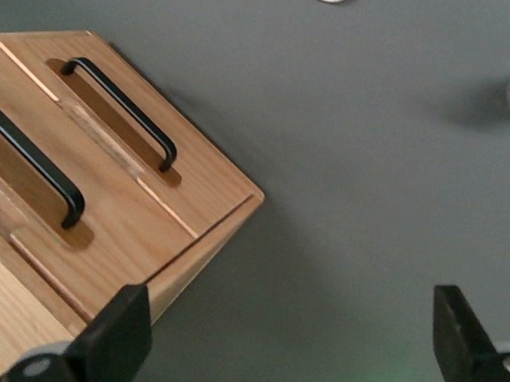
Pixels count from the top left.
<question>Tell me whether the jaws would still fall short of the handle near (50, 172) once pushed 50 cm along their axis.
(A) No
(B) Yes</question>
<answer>A</answer>
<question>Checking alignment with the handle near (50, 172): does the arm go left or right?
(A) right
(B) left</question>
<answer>B</answer>
